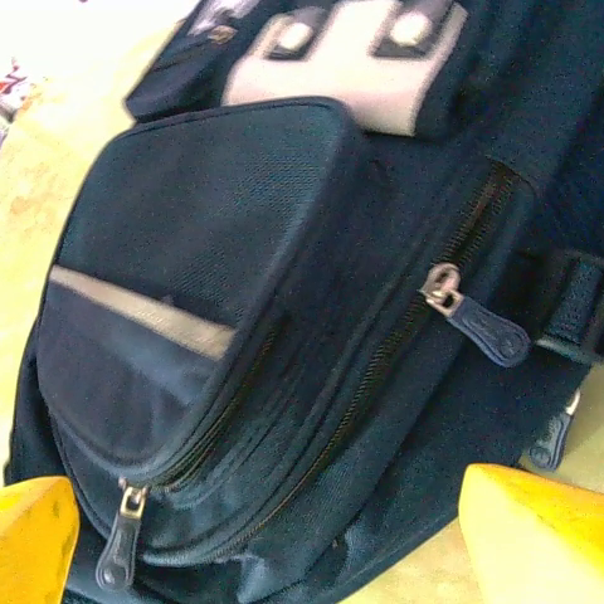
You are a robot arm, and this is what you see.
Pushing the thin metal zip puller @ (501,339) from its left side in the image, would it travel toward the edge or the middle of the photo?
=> The edge
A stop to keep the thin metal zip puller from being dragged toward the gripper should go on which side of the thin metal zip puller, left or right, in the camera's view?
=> Left
